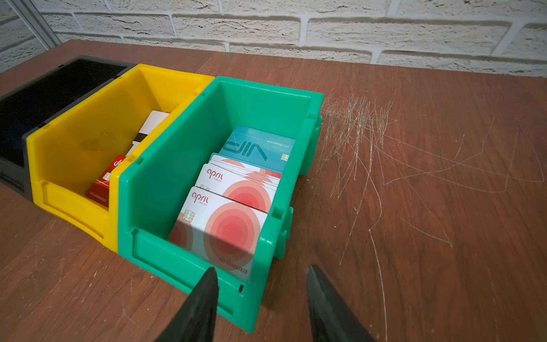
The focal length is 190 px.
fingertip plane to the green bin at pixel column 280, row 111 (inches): 5.7
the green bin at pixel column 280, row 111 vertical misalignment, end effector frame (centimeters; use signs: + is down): -4.5
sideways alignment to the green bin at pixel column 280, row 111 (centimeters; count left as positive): -2.0
